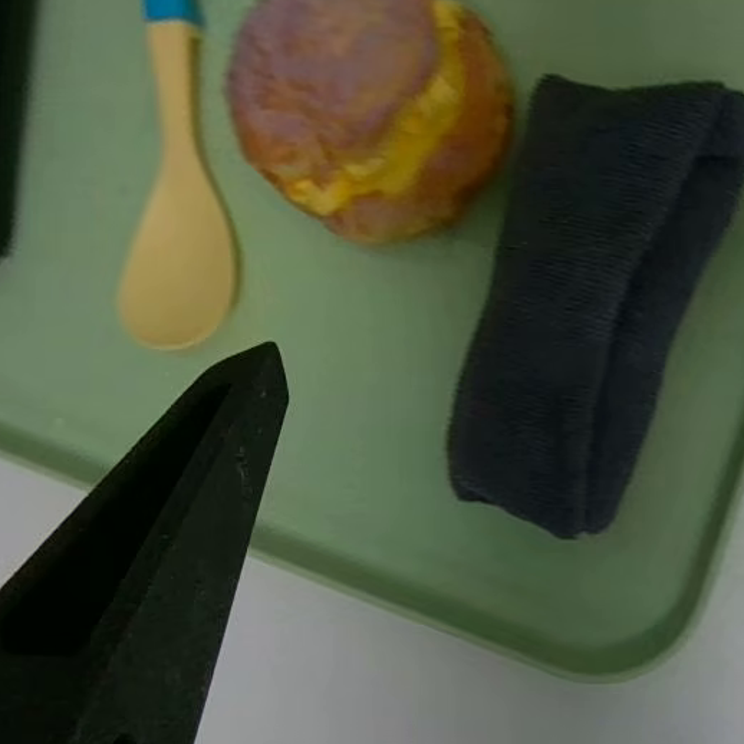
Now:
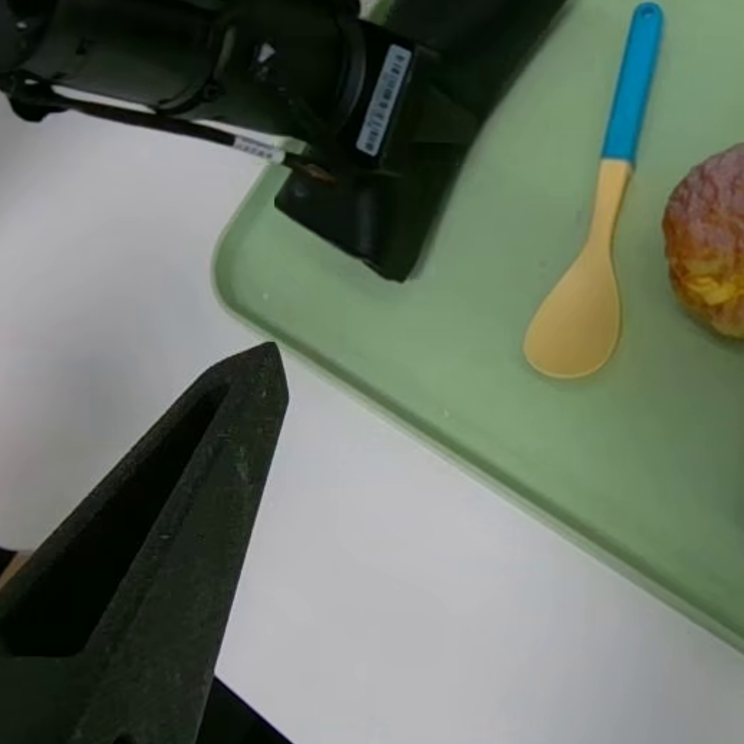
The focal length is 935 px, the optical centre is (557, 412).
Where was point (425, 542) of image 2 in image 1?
hidden
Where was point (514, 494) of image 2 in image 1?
hidden
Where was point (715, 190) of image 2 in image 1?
[265, 56]
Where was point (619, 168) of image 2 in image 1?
[175, 32]
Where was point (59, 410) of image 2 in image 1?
out of view
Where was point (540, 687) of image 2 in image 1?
[265, 736]
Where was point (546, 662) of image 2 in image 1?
[263, 706]
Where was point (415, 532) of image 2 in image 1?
hidden
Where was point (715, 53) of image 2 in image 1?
out of view
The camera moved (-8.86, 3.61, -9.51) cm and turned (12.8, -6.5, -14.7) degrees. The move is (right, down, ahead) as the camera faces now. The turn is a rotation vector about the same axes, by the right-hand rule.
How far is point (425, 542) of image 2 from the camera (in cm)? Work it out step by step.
Same point in image 1: hidden, so can't triangulate
Estimated depth ~ 41.4 cm
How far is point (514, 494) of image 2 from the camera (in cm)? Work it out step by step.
Same point in image 1: hidden, so can't triangulate
Estimated depth ~ 40.4 cm
